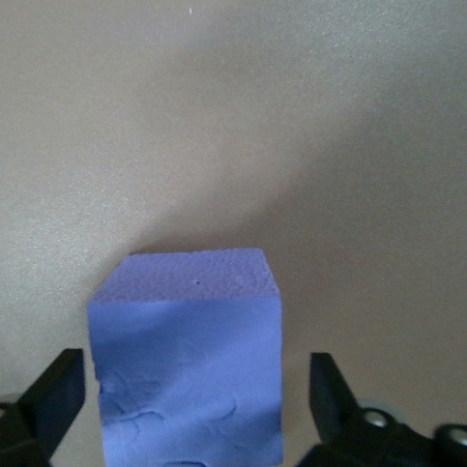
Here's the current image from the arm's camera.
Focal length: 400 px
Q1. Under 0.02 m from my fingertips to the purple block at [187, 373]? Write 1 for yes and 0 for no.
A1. 0

